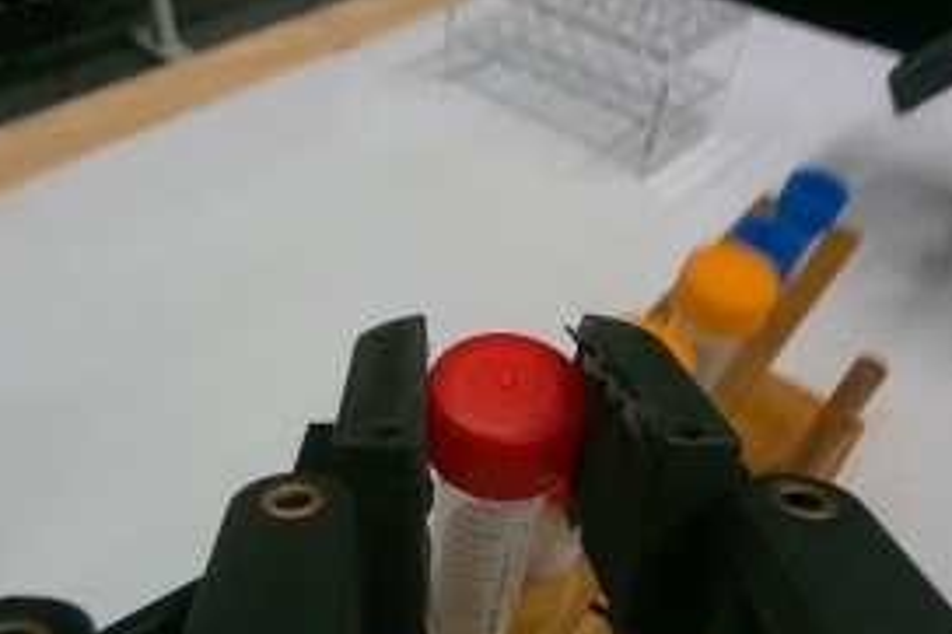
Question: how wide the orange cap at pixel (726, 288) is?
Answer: Roughly 2.0 centimetres.

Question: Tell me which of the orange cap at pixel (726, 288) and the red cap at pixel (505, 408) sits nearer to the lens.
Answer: the red cap

